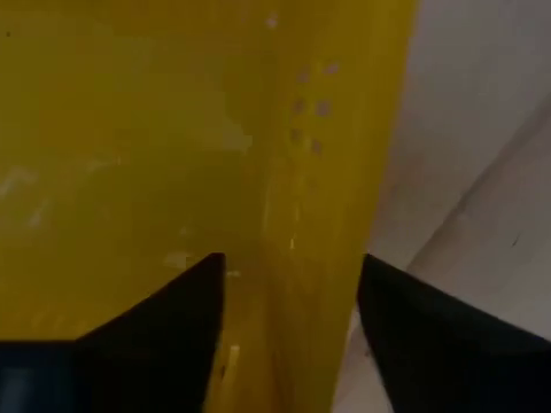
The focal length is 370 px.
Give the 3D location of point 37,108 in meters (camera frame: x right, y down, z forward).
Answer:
(-0.076, -0.031, 0.115)

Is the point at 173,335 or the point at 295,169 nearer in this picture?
the point at 173,335

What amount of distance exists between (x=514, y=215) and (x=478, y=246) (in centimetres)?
1.5

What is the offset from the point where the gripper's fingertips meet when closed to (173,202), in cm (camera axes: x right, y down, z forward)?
(-4.0, -2.1, 1.5)

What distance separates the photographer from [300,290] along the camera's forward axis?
0.093 m

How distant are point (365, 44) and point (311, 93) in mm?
28

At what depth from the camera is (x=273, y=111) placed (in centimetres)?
11.7

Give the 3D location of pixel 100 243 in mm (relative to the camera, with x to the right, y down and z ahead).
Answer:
(-61, 13, 127)

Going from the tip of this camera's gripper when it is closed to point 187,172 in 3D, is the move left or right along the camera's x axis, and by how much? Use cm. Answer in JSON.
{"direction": "left", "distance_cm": 3.5}

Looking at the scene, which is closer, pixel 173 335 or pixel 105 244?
pixel 173 335

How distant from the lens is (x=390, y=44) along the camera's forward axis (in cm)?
6.2

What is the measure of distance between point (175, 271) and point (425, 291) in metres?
0.084

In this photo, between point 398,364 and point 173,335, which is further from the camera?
point 398,364

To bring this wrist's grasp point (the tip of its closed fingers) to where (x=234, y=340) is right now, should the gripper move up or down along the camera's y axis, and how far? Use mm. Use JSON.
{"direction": "down", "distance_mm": 30}

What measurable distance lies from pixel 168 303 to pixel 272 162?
62 mm

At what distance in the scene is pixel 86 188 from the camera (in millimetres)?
122

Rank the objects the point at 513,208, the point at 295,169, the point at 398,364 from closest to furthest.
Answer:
1. the point at 398,364
2. the point at 295,169
3. the point at 513,208

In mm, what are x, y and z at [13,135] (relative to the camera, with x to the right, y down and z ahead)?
(-85, -23, 117)

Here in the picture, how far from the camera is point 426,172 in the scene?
12.2 centimetres

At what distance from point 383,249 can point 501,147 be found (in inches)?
1.92

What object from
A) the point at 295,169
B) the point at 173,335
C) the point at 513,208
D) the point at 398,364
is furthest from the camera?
the point at 513,208

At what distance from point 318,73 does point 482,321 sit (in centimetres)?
6.3

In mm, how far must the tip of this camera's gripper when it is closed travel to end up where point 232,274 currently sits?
31

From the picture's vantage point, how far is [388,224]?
0.417ft

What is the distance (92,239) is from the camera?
127 mm

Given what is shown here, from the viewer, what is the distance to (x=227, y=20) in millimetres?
110

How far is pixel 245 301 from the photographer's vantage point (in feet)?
0.439
